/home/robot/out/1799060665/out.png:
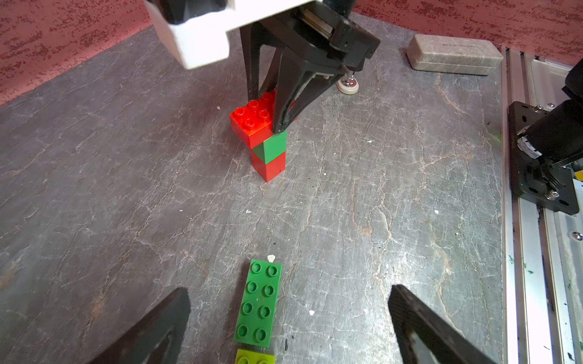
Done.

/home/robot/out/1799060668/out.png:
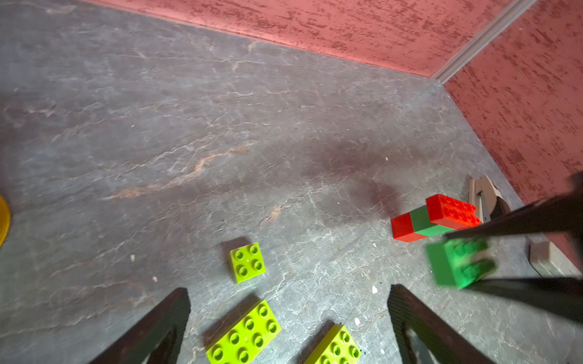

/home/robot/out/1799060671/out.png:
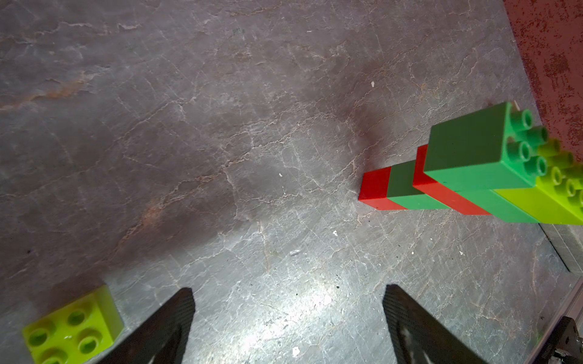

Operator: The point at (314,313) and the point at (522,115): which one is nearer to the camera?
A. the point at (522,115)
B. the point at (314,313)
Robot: A.
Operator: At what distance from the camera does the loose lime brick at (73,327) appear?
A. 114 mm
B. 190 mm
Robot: A.
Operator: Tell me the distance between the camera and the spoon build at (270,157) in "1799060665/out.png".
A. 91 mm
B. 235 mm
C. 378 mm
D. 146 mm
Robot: B.
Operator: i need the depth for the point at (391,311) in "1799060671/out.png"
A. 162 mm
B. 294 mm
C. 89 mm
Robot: C.
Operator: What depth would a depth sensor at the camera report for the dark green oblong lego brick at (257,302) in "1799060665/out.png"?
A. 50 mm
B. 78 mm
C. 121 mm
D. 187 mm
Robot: D.
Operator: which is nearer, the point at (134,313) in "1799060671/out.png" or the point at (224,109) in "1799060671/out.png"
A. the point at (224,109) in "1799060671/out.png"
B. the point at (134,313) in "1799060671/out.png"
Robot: B.
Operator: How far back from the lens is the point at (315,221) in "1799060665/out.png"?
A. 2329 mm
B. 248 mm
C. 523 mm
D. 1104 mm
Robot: B.
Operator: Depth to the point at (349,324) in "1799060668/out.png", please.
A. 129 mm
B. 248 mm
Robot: B.
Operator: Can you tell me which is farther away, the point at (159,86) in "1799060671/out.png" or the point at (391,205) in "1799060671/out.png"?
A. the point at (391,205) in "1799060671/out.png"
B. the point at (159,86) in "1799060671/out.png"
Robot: A.
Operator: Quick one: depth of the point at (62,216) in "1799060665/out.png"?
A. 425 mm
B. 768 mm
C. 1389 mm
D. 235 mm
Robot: D.
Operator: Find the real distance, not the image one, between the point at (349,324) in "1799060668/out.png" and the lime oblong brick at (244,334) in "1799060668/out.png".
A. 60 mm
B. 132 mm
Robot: B.
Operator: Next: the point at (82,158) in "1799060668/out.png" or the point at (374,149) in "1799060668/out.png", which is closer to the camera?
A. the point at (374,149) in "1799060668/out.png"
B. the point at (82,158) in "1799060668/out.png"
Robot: B.
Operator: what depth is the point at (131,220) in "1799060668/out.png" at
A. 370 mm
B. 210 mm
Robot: B.
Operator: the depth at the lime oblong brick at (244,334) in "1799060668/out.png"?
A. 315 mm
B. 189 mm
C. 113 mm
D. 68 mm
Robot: B.
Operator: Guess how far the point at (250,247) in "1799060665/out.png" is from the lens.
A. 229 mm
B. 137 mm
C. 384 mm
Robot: A.
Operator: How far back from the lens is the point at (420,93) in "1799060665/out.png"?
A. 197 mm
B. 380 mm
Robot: B.
